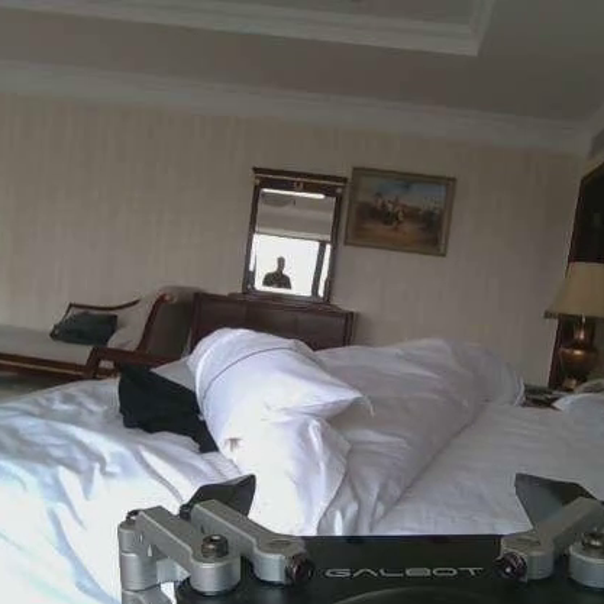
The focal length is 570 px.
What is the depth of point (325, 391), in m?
0.998
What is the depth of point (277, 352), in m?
1.102
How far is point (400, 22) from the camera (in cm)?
331.9
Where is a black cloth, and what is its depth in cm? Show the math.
Location: (84, 326)
Edges: (54, 326), (115, 330)
Size in pixels = √((115 - 54)² + (330 - 326)²) = 61 px
Real size ≈ 42.1 cm
Distance = focal length × real size / size in pixels = 570 × 42.1 / 61 = 393.4 cm
